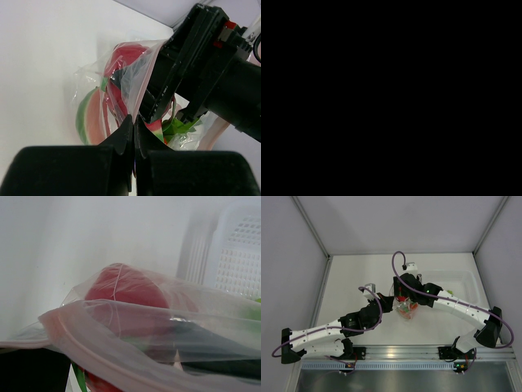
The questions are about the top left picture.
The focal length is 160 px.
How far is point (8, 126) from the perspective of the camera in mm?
298

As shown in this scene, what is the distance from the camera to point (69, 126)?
0.364m

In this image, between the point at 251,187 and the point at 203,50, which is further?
the point at 203,50

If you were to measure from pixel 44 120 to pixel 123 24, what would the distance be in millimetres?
463

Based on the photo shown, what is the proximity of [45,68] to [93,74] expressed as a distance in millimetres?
124

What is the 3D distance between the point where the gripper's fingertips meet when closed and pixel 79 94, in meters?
0.292

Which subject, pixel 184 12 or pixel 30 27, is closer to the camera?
pixel 30 27

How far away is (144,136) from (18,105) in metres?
0.328

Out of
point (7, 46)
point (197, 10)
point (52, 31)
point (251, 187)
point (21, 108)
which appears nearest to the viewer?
point (251, 187)

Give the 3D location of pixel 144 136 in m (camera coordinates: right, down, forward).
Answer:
(0.007, 0.022, 0.092)

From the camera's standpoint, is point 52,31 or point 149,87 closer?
point 149,87

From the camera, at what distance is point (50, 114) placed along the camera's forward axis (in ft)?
1.141

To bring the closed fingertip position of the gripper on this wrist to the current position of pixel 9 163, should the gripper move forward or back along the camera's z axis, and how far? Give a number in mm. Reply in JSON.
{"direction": "forward", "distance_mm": 131}

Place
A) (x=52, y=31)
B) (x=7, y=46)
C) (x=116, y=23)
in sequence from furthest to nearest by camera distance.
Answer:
(x=116, y=23) → (x=52, y=31) → (x=7, y=46)

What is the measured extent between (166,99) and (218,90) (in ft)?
0.158

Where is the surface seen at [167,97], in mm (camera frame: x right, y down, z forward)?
(31, 0, 142)

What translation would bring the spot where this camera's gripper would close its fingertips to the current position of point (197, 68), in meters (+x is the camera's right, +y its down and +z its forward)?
(0.056, -0.046, -0.011)

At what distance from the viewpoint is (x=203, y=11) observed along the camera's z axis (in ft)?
0.350

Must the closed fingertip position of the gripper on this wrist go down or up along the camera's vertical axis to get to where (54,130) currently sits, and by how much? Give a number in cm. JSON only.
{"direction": "down", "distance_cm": 5.1}

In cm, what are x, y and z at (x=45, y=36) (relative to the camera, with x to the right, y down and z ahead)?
(-22.4, -16.0, 40.5)

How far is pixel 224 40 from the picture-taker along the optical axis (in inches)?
4.80

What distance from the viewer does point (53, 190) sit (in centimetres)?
2.9

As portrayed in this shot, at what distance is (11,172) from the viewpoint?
0.032m

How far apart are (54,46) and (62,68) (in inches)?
2.46

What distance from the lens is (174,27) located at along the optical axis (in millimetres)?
872

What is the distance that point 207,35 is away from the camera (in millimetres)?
113

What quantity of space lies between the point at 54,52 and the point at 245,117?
0.423 metres
